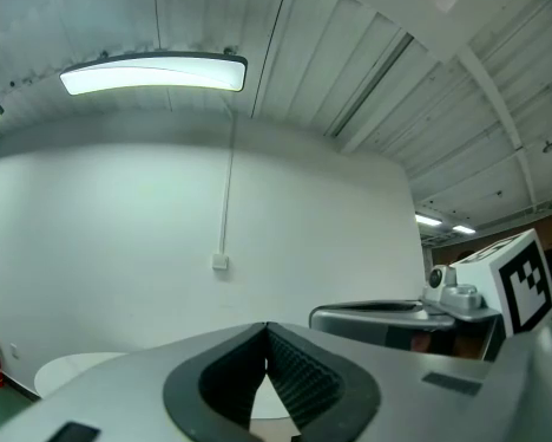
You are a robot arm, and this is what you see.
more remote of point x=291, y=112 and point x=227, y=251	point x=291, y=112
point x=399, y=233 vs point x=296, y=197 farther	point x=399, y=233
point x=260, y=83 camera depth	117.6cm
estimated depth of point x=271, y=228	118.9cm
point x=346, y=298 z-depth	118.0cm
